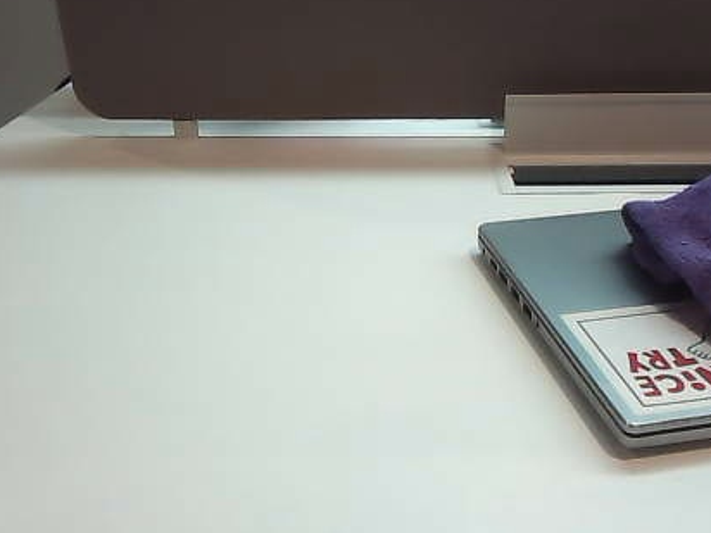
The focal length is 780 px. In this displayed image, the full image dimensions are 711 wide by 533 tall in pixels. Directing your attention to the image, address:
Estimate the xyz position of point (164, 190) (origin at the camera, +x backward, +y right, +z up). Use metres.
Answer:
(-0.701, -0.168, 0.067)

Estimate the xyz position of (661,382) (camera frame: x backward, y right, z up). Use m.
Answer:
(-0.373, 0.148, -0.056)

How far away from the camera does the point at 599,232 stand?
0.53 metres

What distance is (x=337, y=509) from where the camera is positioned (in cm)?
33.6

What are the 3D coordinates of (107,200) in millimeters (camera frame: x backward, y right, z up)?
(-685, -212, 56)

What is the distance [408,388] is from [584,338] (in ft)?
0.32

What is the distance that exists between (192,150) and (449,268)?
0.37m

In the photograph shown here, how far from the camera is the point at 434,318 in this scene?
476 mm

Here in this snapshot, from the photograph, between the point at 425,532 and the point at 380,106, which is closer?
the point at 425,532

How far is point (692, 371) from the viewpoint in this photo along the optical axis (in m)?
0.38

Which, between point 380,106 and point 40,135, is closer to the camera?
point 380,106

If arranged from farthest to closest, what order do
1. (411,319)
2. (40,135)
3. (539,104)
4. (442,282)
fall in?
(40,135) → (539,104) → (442,282) → (411,319)

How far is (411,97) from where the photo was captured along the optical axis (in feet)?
2.56

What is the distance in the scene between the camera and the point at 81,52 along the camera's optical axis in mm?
794

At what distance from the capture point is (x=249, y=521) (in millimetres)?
333

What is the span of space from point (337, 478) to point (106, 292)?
0.25 meters

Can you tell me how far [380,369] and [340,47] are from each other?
430mm

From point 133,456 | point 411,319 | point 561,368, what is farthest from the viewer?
point 411,319

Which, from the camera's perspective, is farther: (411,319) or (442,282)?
(442,282)

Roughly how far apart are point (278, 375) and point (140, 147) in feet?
1.52

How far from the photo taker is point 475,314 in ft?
1.57

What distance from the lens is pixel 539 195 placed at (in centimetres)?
65.2

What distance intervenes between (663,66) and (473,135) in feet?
0.64
